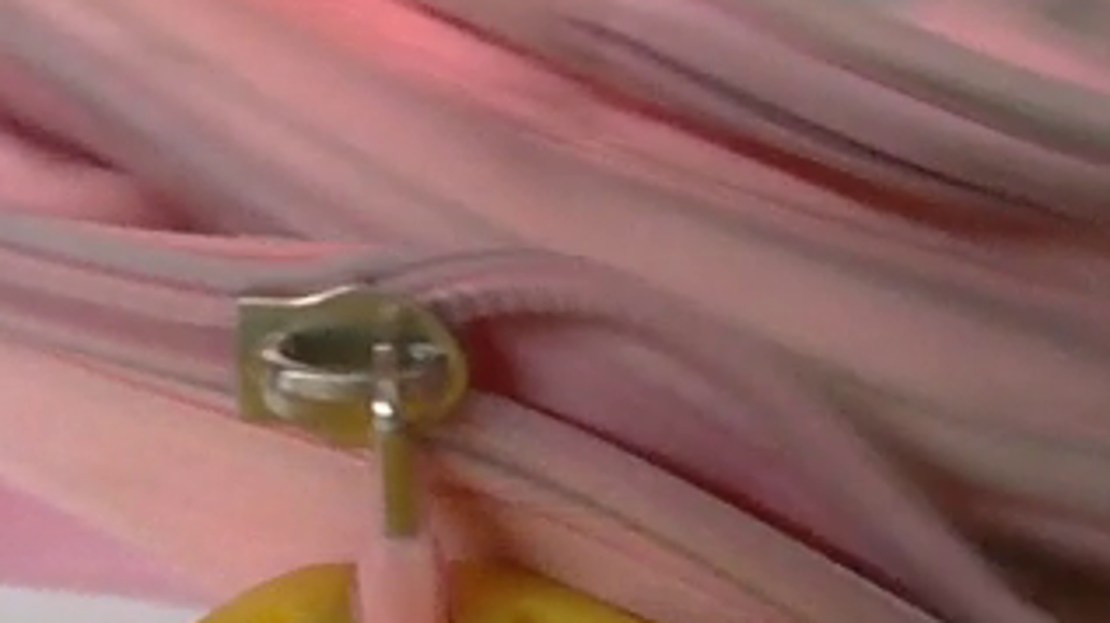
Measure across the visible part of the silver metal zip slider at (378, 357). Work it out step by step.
True span ≈ 1.0 cm
Endpoints: (315, 434), (418, 310)
Apparent span = √((418 - 315)² + (434 - 310)²) = 161 px
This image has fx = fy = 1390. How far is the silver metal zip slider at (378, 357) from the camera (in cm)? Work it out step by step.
Depth = focal length · true span / apparent span = 1390 · 1.0 / 161 = 8.6 cm
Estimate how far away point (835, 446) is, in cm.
8.5
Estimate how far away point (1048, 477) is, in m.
0.091
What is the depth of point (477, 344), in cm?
8.8
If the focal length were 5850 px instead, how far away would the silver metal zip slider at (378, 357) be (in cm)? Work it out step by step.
Depth = focal length · true span / apparent span = 5850 · 1.0 / 161 = 36.3 cm
